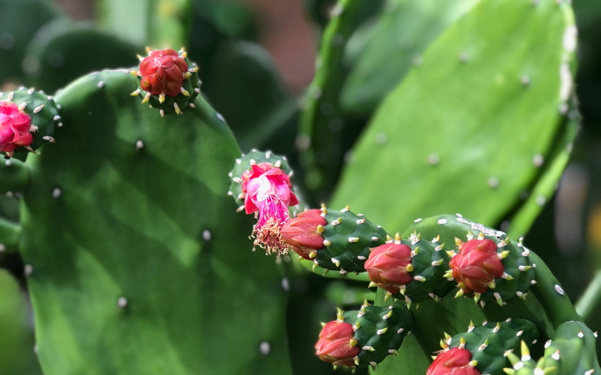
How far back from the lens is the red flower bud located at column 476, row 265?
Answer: 52.3 centimeters from the camera.
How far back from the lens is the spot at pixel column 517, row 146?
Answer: 76.7 centimeters from the camera.
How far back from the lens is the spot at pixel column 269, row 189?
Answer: 59.0 centimeters from the camera.
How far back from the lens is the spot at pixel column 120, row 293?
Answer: 68.1 centimeters from the camera.
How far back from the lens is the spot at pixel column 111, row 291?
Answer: 68.4 centimeters from the camera.
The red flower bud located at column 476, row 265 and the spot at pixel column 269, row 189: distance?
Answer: The distance is about 13.4 centimeters.
